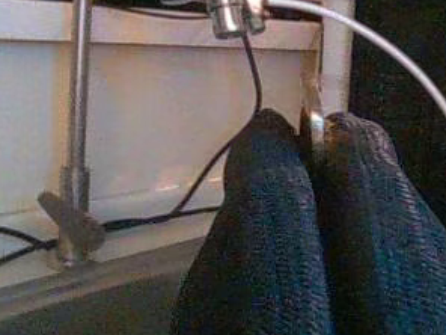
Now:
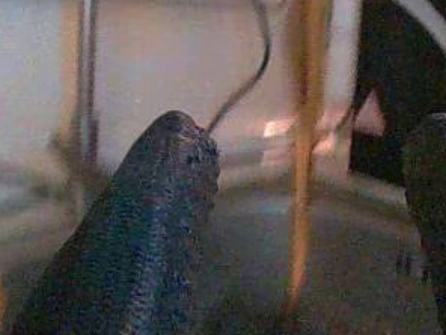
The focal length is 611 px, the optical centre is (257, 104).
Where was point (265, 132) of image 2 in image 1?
hidden
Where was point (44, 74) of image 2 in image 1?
[35, 129]
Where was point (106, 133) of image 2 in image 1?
[97, 187]
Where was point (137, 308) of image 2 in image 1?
on the gripper
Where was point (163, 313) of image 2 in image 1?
on the gripper
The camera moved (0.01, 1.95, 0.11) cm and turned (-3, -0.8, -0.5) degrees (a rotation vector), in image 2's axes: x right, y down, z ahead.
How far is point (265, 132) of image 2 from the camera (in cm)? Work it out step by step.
Match in image 1: hidden, so can't triangulate
Depth ≈ 79.6 cm
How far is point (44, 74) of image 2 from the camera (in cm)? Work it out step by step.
Match in image 1: (35, 129)
Lens distortion: small
Corrected for the turn = (35, 129) rotated by (3, 0.8, 0.5) degrees = (45, 95)
Parallax in y = 95 - 74 = 21 px
Pixels from centre = 95 - 104 = -9 px
Depth = (focal length × move down - pixels from centre × move ahead) / parallax = (611 × 1.95 - (-9) × 0.11) / 21 = (1191.45 - (-0.99)) / 21 = 1192.44 / 21 = 56.8 cm
